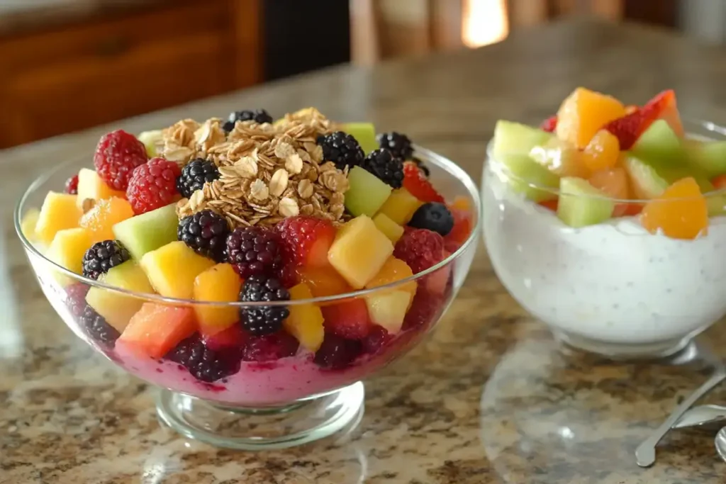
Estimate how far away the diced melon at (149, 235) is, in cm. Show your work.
Edges: (115, 239), (176, 212)
Real span ≈ 2.7 cm
Apparent span = √((176 - 115)² + (239 - 212)²) = 67 px
Focal length ≈ 1570 px
Depth = focal length · real span / apparent span = 1570 · 2.7 / 67 = 63.3 cm
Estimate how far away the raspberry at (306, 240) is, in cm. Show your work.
Edges: (277, 229), (336, 229)
Real span ≈ 2.3 cm
Apparent span = 336 - 277 = 59 px
Depth = focal length · real span / apparent span = 1570 · 2.3 / 59 = 61.2 cm
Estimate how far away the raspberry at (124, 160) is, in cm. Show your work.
Edges: (134, 135), (102, 179)
Real span ≈ 2.3 cm
Apparent span = √((134 - 102)² + (179 - 135)²) = 54 px
Depth = focal length · real span / apparent span = 1570 · 2.3 / 54 = 66.9 cm
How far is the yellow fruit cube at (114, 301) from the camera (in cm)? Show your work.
Edges: (138, 264), (97, 313)
Real span ≈ 2.5 cm
Apparent span = √((138 - 97)² + (313 - 264)²) = 64 px
Depth = focal length · real span / apparent span = 1570 · 2.5 / 64 = 61.3 cm
